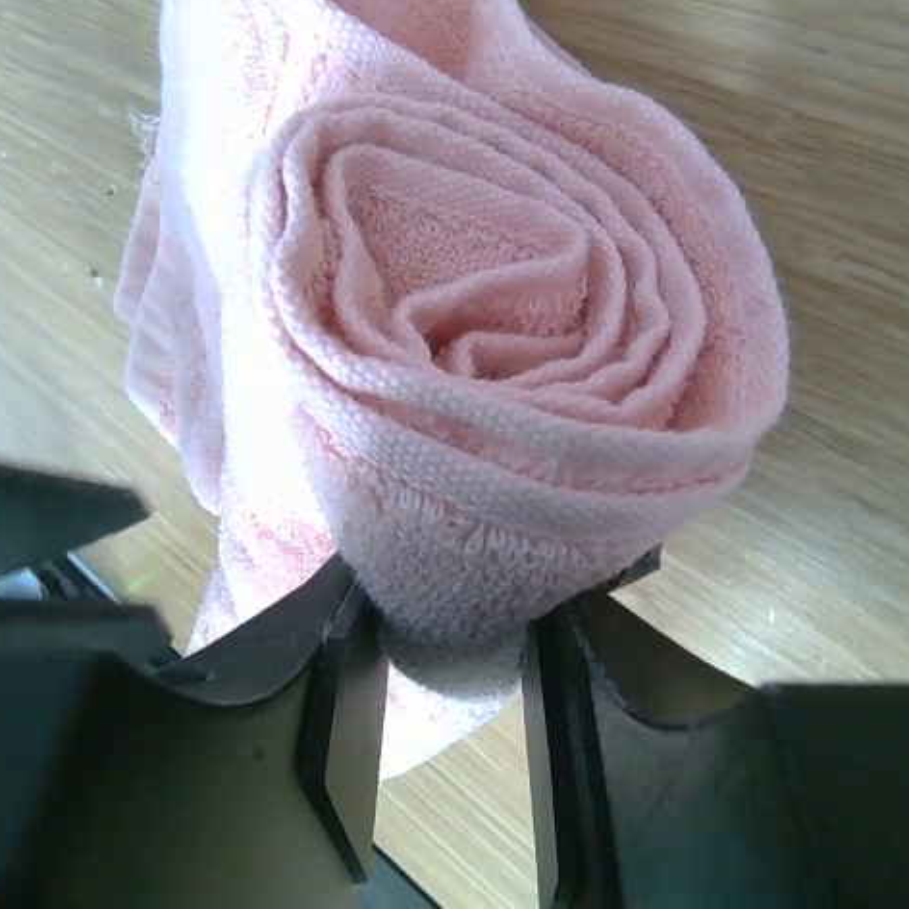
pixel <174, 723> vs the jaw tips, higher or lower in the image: Lower.
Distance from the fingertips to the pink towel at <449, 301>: 6 centimeters.
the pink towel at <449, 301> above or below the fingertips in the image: Above.
